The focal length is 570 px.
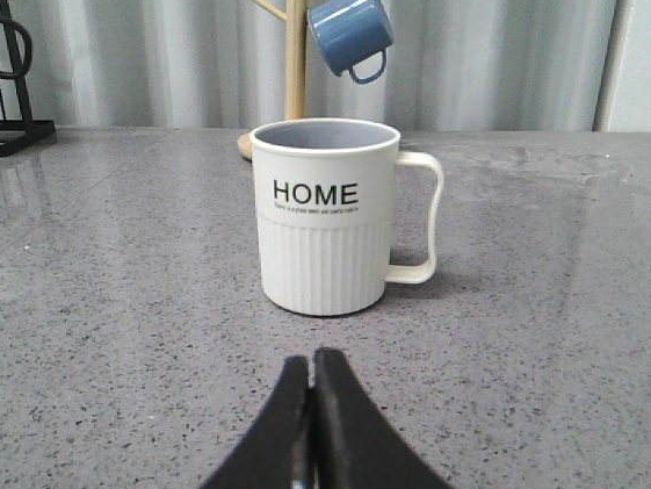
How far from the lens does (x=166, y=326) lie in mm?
301

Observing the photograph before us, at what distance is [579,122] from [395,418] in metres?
0.632

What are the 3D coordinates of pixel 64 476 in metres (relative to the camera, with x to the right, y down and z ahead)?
(-0.095, 0.085, 0.208)

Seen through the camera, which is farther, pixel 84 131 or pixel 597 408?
pixel 84 131

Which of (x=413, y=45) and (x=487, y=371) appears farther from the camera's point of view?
(x=413, y=45)

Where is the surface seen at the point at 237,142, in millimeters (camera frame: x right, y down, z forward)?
(-97, -112, 622)

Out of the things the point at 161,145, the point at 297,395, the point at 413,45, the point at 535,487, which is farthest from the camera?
the point at 413,45

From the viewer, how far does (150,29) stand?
72.0cm

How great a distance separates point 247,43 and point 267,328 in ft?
1.700

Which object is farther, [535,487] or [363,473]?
[535,487]

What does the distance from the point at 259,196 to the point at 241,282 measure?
7.0 centimetres

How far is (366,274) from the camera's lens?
0.309 m

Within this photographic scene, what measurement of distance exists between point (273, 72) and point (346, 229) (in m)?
0.494

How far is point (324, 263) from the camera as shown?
29.7 cm

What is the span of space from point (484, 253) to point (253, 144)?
0.185 meters

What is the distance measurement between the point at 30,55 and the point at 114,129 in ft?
0.512

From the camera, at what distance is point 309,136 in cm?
33.9

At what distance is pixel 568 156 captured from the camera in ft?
2.061

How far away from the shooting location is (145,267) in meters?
0.365

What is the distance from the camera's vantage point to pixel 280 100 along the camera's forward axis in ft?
2.435

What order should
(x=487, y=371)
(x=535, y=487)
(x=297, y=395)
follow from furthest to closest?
(x=487, y=371) > (x=535, y=487) > (x=297, y=395)

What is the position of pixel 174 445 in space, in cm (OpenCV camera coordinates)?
(-5.9, 7.8, 22.2)

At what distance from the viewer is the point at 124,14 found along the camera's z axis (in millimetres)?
714
